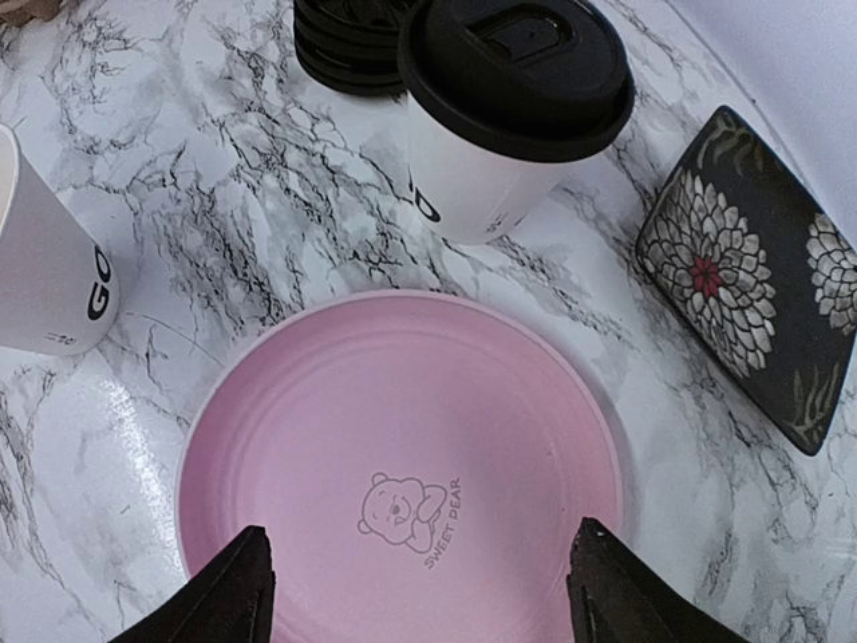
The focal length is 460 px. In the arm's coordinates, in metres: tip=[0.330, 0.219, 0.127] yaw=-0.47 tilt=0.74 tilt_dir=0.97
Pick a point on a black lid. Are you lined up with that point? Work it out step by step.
Black lid: pixel (528, 79)
Where the gripper would land, going straight down: (391, 499)
Error right in the image ~ 0.031 m
Error up in the image ~ 0.126 m
Image right, in the arm's axes = (cos(yaw), sin(yaw)) = (cos(-0.47), sin(-0.47)) = (0.892, -0.453)
Image up, in the arm's axes = (-sin(yaw), cos(yaw)) = (0.453, 0.892)
Move = error right * image right + error up * image up = 0.031 * (0.892, -0.453) + 0.126 * (0.453, 0.892) = (0.085, 0.098) m
New position = tip + move = (0.330, 0.219) + (0.085, 0.098) = (0.415, 0.317) m
Distance to move = sqrt(0.085**2 + 0.098**2) = 0.130 m
Lined up (within 0.02 m)? 0.130 >= 0.02, so no
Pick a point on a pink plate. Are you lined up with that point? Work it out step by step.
Pink plate: pixel (421, 456)
Where the gripper would land, going straight down: (391, 499)
Error right in the image ~ 0.013 m
Error up in the image ~ 0.021 m
Image right, in the arm's axes = (cos(yaw), sin(yaw)) = (cos(-0.47), sin(-0.47)) = (0.892, -0.453)
Image up, in the arm's axes = (-sin(yaw), cos(yaw)) = (0.453, 0.892)
Move = error right * image right + error up * image up = 0.013 * (0.892, -0.453) + 0.021 * (0.453, 0.892) = (0.021, 0.013) m
New position = tip + move = (0.330, 0.219) + (0.021, 0.013) = (0.351, 0.232) m
Distance to move = sqrt(0.021**2 + 0.013**2) = 0.025 m
Lined up (within 0.02 m)? 0.025 >= 0.02, so no
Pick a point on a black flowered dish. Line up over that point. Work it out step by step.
Black flowered dish: pixel (737, 244)
Where the gripper would land, going straight down: (391, 499)
Error right in the image ~ 0.228 m
Error up in the image ~ 0.141 m
Image right, in the arm's axes = (cos(yaw), sin(yaw)) = (cos(-0.47), sin(-0.47)) = (0.892, -0.453)
Image up, in the arm's axes = (-sin(yaw), cos(yaw)) = (0.453, 0.892)
Move = error right * image right + error up * image up = 0.228 * (0.892, -0.453) + 0.141 * (0.453, 0.892) = (0.267, 0.022) m
New position = tip + move = (0.330, 0.219) + (0.267, 0.022) = (0.597, 0.241) m
Distance to move = sqrt(0.267**2 + 0.022**2) = 0.268 m
Already lined up (within 0.02 m)? 0.268 >= 0.02, so no
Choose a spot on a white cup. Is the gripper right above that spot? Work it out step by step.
White cup: pixel (58, 277)
Where the gripper would land, going straight down: (391, 499)
Error right in the image ~ -0.145 m
Error up in the image ~ 0.084 m
Image right, in the arm's axes = (cos(yaw), sin(yaw)) = (cos(-0.47), sin(-0.47)) = (0.892, -0.453)
Image up, in the arm's axes = (-sin(yaw), cos(yaw)) = (0.453, 0.892)
Move = error right * image right + error up * image up = -0.145 * (0.892, -0.453) + 0.084 * (0.453, 0.892) = (-0.091, 0.141) m
New position = tip + move = (0.330, 0.219) + (-0.091, 0.141) = (0.239, 0.360) m
Distance to move = sqrt((-0.091)**2 + 0.141**2) = 0.168 m
Lined up (within 0.02 m)? 0.168 >= 0.02, so no
